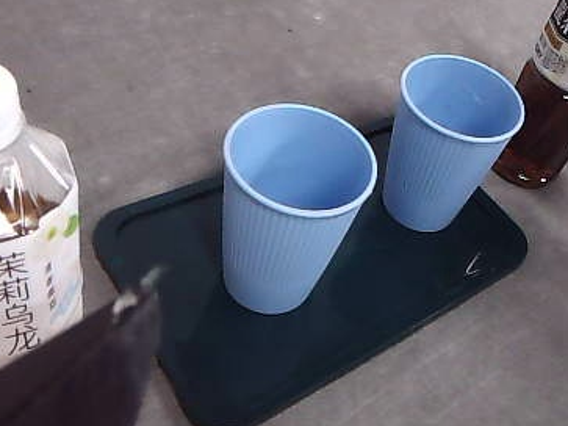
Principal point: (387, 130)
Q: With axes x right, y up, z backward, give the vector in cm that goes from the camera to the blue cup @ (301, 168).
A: (-5.2, -2.3, -43.0)
